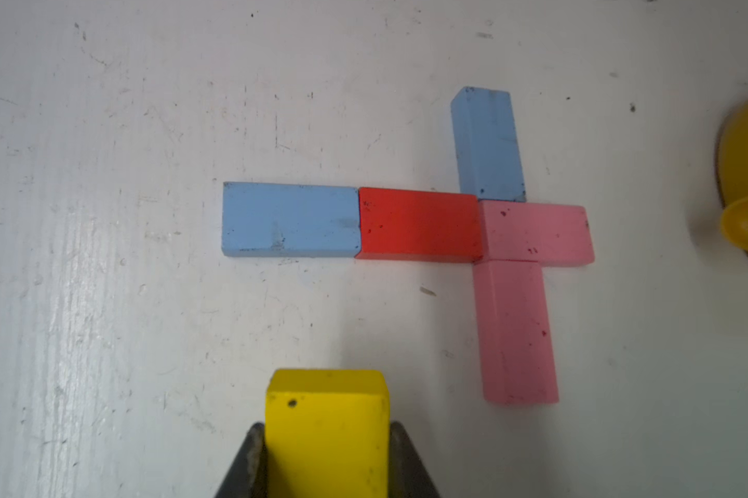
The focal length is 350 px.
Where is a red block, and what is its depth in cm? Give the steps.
Pixel: (414, 225)
Opposite edges: (360, 223), (480, 228)
Apparent size = √((480 - 360)² + (228 - 223)²) = 120 px
Actual size ≈ 6.0 cm
Distance = focal length × actual size / apparent size = 350 × 6.0 / 120 = 17.5 cm
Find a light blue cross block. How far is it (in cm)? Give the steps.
Pixel: (279, 221)
Opposite edges: (223, 219), (359, 220)
Apparent size = √((359 - 223)² + (220 - 219)²) = 136 px
Actual size ≈ 6.0 cm
Distance = focal length × actual size / apparent size = 350 × 6.0 / 136 = 15.4 cm
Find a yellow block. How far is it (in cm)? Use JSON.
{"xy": [328, 406], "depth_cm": 8.4}
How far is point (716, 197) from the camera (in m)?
0.223
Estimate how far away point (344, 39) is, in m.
0.198
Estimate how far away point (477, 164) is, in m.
0.178
